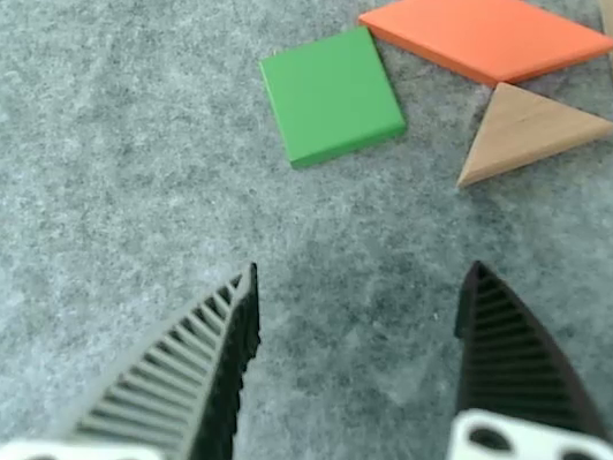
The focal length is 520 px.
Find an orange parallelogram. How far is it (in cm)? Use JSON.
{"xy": [484, 28], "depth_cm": 14.7}
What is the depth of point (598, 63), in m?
0.147
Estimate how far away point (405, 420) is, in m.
0.129
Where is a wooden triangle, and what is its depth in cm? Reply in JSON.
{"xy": [531, 129], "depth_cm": 13.7}
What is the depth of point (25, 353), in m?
0.142
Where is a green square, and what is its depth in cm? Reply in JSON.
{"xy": [332, 92], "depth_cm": 14.4}
